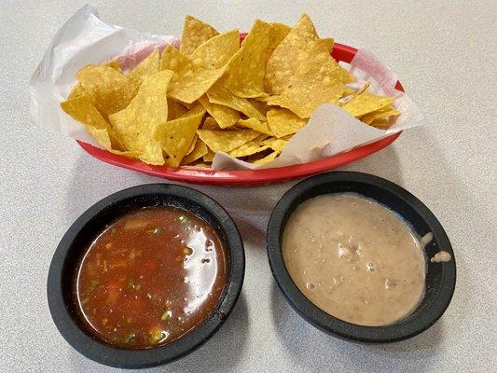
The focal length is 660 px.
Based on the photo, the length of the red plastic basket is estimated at 20 centimeters.
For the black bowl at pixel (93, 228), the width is 12 centimeters.
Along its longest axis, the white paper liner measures 28 centimeters.
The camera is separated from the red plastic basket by 42 centimeters.
